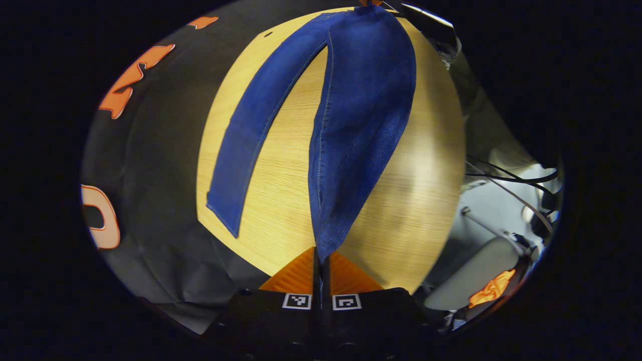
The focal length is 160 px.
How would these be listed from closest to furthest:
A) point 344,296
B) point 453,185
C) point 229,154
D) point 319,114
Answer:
point 344,296 → point 453,185 → point 319,114 → point 229,154

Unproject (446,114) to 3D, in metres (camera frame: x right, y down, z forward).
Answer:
(0.136, -0.085, 0.117)

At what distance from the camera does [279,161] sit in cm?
22.4

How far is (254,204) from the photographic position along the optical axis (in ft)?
0.853

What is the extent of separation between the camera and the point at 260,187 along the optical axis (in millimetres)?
247

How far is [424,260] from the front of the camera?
0.452 feet

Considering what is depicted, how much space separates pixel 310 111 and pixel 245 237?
29.0 cm

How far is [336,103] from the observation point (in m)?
0.162

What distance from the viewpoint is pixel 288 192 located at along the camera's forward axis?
22.0 centimetres

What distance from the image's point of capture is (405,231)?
5.89 inches

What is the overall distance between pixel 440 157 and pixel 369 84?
4.63 inches

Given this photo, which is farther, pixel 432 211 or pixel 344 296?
pixel 432 211

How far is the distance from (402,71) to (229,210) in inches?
15.68

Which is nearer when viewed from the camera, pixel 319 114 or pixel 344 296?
pixel 344 296

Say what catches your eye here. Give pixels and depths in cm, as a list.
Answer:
- wooden table [431, 190]: 13.6 cm
- jeans [361, 125]: 14.9 cm

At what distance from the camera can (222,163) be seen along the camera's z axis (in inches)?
11.98

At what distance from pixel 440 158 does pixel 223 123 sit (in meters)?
0.415

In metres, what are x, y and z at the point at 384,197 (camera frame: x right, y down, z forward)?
(0.068, 0.017, 0.160)
